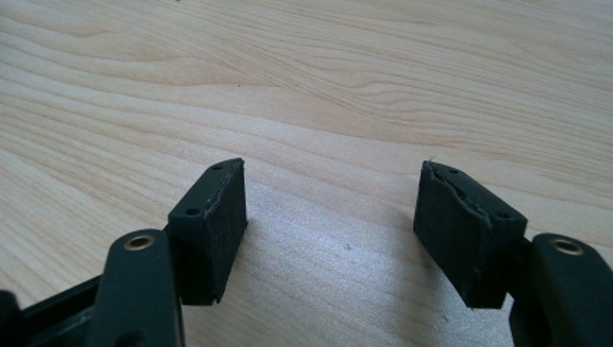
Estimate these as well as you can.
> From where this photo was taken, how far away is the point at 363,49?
Around 17.1 cm.
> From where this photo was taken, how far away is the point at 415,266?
Around 10.0 cm.
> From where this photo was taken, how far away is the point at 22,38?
Around 17.3 cm.
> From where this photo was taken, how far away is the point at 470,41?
Around 17.7 cm.
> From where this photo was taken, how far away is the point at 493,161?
Around 12.6 cm.
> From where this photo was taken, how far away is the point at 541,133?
Around 13.5 cm.
